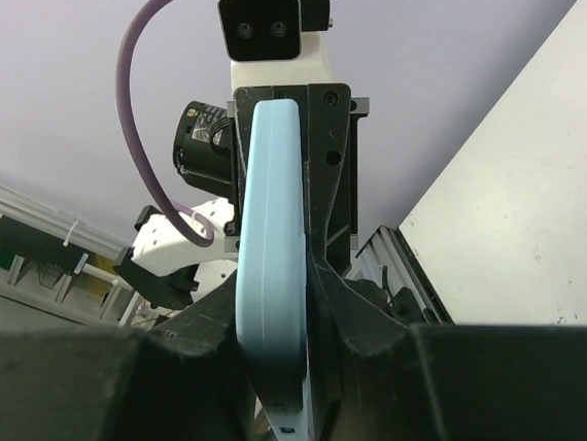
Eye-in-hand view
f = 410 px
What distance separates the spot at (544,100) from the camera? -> 58.6 cm
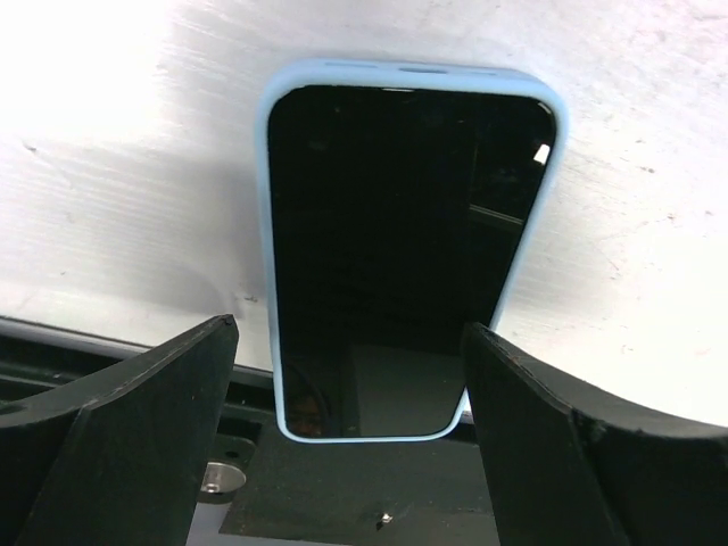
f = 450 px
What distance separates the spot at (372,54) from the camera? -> 10.5 cm
